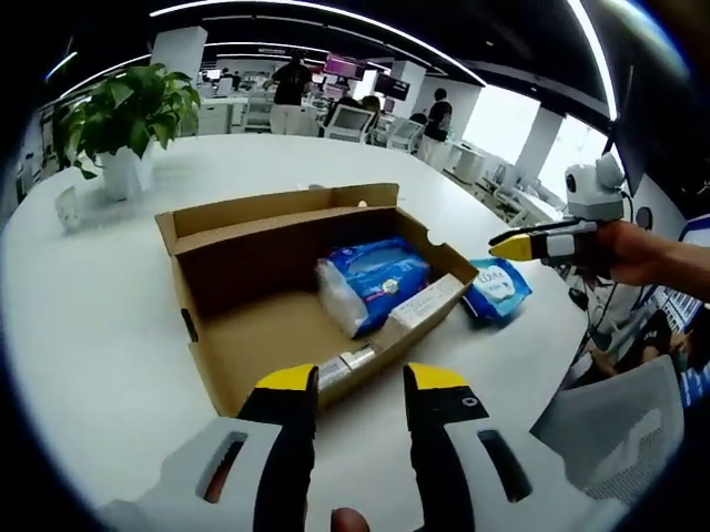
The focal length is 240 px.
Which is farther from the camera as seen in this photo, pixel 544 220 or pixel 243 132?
pixel 243 132

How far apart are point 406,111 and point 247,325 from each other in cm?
680.6

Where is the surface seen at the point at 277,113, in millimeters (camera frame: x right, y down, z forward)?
(-1010, -1783, 2218)

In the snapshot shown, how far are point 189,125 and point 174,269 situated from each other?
1.477ft

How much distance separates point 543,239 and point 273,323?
29.7 cm

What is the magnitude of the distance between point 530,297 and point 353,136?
8.691 ft

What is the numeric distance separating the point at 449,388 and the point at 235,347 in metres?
0.203

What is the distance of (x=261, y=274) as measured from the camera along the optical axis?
0.241 m

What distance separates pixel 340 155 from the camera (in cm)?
78.6

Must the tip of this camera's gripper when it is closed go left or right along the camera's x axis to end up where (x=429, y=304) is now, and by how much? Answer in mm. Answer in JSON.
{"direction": "right", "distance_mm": 71}

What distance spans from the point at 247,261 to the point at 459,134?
613.2 cm

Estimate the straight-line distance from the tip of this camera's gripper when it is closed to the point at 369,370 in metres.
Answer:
0.081

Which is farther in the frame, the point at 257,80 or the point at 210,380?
the point at 257,80

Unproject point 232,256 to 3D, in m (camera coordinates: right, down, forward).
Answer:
(-0.126, -0.008, 0.201)

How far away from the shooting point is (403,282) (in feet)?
0.867

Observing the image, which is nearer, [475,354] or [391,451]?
[391,451]

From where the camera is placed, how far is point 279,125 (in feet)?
7.661

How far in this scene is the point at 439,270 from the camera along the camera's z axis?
30.1 cm

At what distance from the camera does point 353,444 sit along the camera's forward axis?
0.163 meters

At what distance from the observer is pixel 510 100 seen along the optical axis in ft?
11.575

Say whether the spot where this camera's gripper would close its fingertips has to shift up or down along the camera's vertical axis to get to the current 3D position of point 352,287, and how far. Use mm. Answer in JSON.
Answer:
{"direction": "up", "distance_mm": 27}

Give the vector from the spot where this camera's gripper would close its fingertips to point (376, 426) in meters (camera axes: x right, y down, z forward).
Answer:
(0.015, 0.101, 0.058)

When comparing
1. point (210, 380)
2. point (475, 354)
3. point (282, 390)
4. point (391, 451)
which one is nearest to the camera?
point (282, 390)

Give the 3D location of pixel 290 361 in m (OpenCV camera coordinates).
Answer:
(-0.072, 0.095, 0.208)

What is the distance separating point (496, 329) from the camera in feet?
1.055

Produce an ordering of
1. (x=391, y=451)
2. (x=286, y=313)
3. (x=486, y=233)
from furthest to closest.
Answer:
(x=486, y=233)
(x=286, y=313)
(x=391, y=451)

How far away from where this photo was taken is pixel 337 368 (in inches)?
7.50
